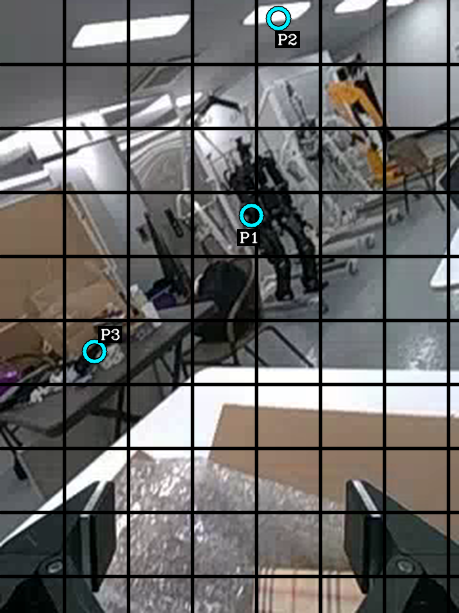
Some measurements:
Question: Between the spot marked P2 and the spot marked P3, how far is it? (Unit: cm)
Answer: 549cm.

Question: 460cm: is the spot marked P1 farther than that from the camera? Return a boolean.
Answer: False

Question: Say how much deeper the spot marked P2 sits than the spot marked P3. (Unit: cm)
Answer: 358cm.

